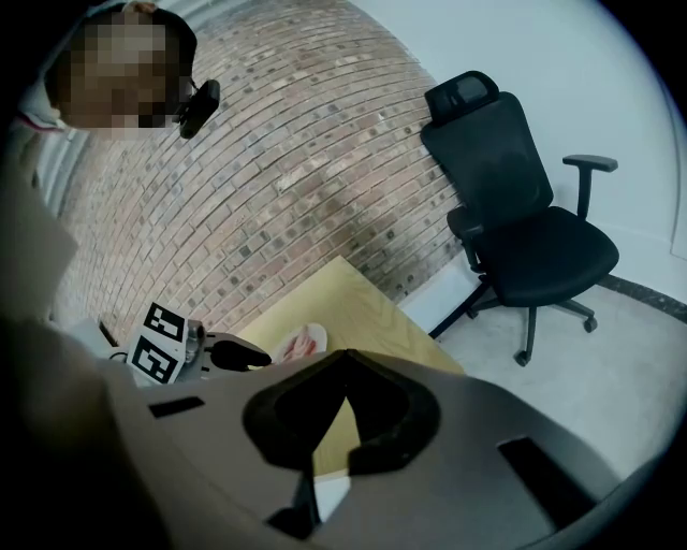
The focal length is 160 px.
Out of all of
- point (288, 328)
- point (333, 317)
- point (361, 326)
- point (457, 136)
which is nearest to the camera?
point (361, 326)

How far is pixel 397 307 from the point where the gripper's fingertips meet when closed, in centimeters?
12.2

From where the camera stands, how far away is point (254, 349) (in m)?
0.23

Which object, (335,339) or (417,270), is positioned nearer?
(335,339)

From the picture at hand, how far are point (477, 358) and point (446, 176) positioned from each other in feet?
3.08

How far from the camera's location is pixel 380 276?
73.2cm

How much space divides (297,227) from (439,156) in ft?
2.31

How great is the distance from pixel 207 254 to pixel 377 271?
73.6 cm

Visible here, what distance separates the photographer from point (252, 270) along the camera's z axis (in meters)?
0.61

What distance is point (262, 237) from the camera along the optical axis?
58.9 centimetres

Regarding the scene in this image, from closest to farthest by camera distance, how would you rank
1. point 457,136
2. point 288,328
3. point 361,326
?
1. point 361,326
2. point 288,328
3. point 457,136

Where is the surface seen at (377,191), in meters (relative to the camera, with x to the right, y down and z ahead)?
(0.131, -0.320, 0.638)

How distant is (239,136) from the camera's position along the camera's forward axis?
46.5 cm

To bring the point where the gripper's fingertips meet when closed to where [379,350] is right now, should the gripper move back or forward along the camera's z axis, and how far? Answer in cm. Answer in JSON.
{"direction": "forward", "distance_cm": 5.7}

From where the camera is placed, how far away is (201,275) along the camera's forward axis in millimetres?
558

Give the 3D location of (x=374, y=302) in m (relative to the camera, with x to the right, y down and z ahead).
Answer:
(0.043, 0.053, 0.244)

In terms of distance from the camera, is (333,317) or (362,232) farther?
(362,232)

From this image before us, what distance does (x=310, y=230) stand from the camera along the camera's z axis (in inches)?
24.50

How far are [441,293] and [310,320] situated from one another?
0.76m

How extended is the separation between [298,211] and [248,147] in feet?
1.10

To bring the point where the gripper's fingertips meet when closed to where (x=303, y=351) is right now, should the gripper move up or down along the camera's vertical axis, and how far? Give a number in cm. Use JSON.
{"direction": "down", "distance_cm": 7.8}

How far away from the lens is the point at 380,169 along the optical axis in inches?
24.29

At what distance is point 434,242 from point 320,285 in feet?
2.01

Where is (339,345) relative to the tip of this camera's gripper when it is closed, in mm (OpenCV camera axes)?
(-2, 53, 102)

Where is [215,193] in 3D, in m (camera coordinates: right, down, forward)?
(-0.514, -0.291, 0.501)

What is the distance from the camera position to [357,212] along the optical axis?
0.64m

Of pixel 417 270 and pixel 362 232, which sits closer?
pixel 362 232
